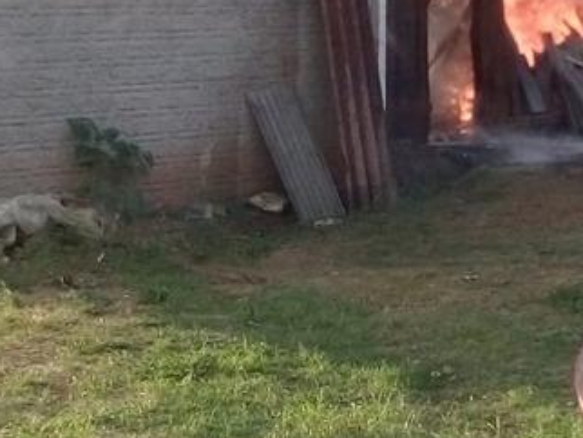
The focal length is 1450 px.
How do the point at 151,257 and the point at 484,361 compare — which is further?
the point at 151,257

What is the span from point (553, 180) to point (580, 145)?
2101 millimetres

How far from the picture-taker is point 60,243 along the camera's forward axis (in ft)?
30.6

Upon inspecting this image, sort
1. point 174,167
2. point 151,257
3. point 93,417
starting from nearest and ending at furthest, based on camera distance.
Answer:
point 93,417 → point 151,257 → point 174,167

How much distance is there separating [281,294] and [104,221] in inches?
78.4

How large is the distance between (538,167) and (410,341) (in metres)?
5.59

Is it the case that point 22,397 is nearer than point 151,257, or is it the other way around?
point 22,397

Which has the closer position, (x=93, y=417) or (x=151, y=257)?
(x=93, y=417)

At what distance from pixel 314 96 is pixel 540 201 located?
2.08 meters

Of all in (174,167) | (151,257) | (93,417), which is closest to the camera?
(93,417)

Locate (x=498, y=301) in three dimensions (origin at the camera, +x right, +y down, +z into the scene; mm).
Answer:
(1140, 455, 7926)

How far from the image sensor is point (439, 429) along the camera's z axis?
5704 mm

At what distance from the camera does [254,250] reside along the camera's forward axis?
32.5 ft

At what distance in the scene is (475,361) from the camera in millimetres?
6724

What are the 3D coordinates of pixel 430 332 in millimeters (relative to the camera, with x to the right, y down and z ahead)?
(699, 571, 7296)

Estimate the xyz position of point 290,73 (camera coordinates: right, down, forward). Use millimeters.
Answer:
(-6, -1168, 11607)

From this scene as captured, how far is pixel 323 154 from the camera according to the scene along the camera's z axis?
38.4 ft

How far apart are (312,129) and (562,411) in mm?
6172

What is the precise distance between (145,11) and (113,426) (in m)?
5.37

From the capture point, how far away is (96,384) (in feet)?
21.4

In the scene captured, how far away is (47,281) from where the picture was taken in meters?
8.67

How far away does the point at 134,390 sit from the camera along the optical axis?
6.41m

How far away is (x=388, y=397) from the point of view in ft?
20.1
